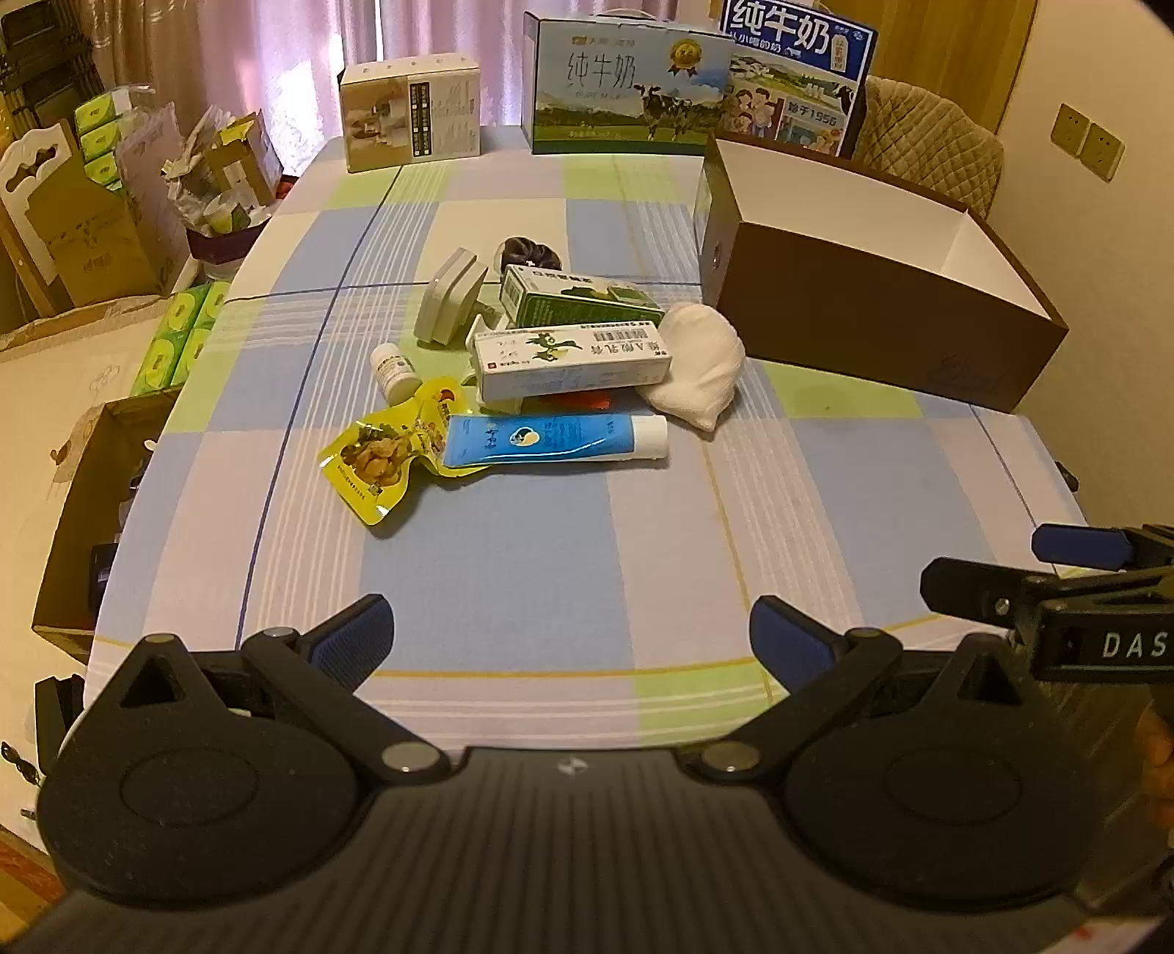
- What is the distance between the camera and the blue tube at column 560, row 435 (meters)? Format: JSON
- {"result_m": 0.349}
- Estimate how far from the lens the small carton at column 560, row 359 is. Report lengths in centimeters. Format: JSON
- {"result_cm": 33.8}
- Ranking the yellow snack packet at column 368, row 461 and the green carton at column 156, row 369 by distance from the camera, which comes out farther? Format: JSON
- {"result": "green carton"}
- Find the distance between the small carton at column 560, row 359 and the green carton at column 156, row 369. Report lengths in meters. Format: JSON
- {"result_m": 0.678}
